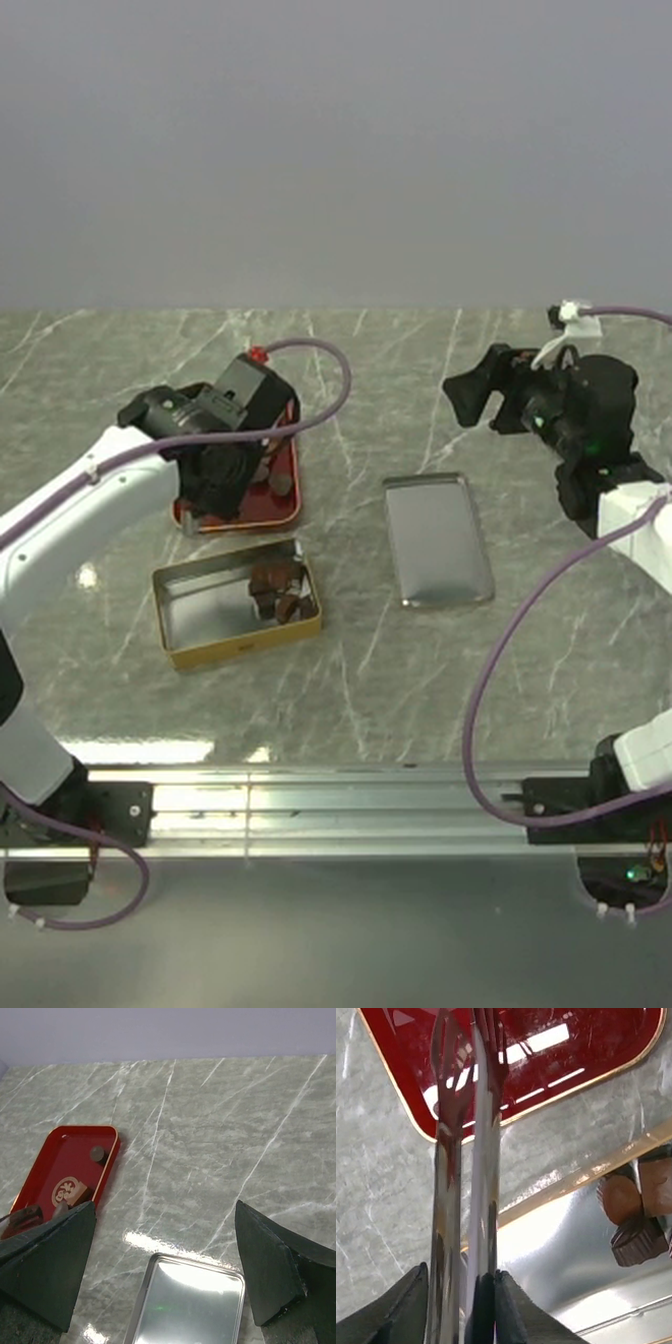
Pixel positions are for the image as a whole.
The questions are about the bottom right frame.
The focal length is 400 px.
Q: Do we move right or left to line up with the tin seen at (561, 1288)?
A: Right
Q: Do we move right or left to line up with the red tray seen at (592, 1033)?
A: Right
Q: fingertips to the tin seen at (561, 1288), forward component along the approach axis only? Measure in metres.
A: 0.082 metres
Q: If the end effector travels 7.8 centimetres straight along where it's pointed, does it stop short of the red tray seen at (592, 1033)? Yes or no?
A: Yes
